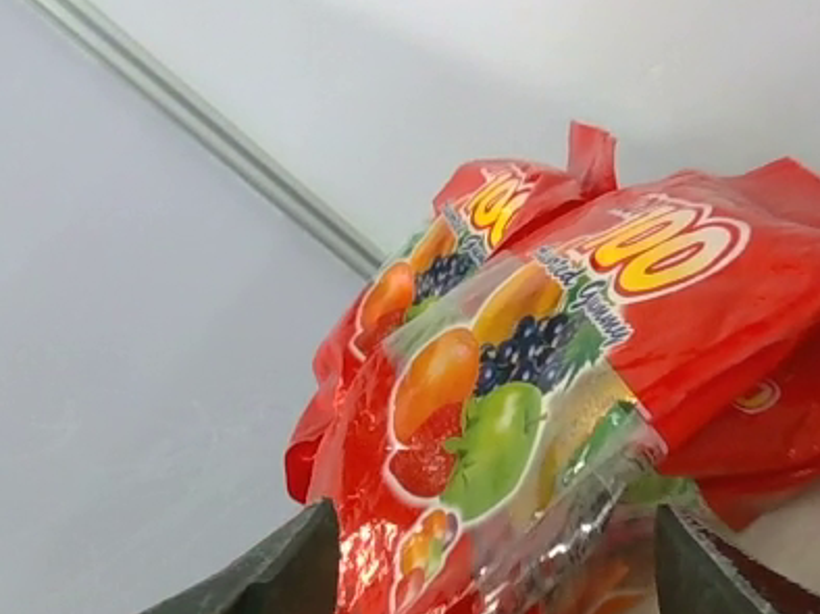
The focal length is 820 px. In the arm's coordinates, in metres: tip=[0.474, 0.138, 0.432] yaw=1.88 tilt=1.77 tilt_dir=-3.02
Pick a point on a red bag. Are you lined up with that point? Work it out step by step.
Red bag: pixel (492, 438)
Where the gripper would land, going straight down: (541, 558)
Error right in the picture ≈ -0.006 m
Error up in the picture ≈ 0.038 m
Picture right, in the arm's axes = (cos(yaw), sin(yaw)) = (cos(1.88), sin(1.88)) = (-0.304, 0.953)
Picture up, in the arm's axes = (-sin(yaw), cos(yaw)) = (-0.953, -0.304)
Move = error right × picture right + error up × picture up = -0.006 × (-0.304, 0.953) + 0.038 × (-0.953, -0.304) = (-0.034, -0.017) m
Target = tip + move = (0.474, 0.138) + (-0.034, -0.017) = (0.440, 0.121) m
Length of the move = √((-0.034)² + (-0.017)²) = 0.038 m
Lined up (within 0.02 m)? 0.038 ≥ 0.02, so no
